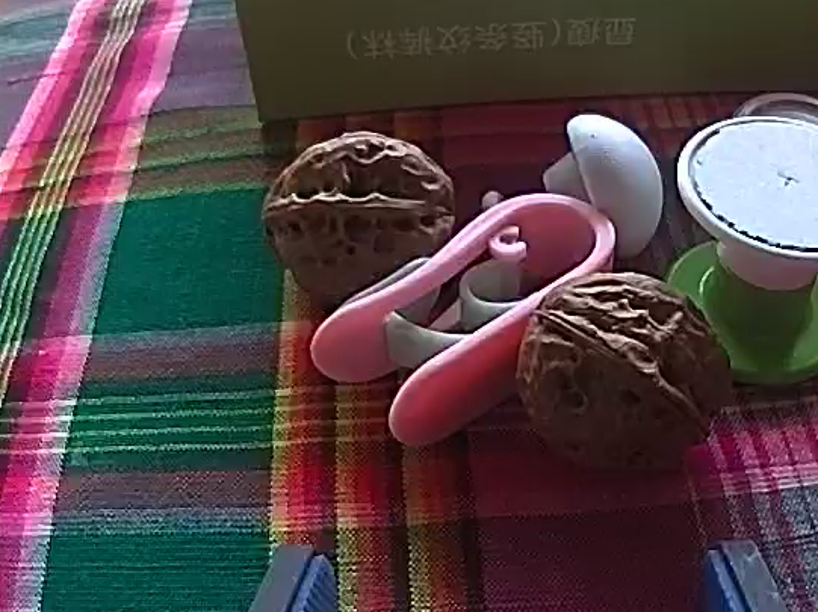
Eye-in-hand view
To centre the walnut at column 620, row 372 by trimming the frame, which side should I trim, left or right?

left

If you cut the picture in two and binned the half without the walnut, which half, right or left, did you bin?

left

